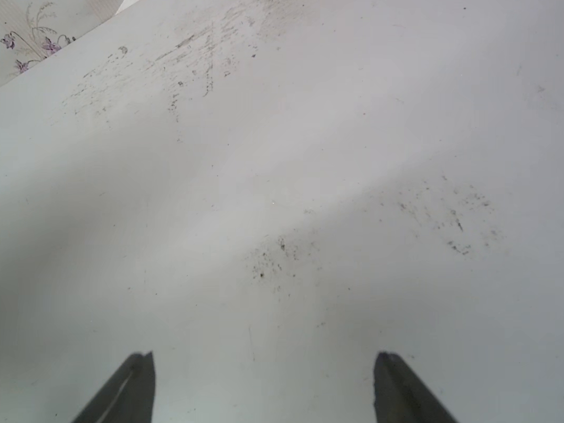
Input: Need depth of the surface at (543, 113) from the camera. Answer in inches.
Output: 8.8
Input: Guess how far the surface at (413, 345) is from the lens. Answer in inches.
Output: 7.6
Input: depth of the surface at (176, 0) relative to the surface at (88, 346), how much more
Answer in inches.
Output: 7.0
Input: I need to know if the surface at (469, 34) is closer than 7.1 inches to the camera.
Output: no
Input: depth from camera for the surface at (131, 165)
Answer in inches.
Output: 12.3
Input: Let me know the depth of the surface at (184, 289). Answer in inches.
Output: 9.6
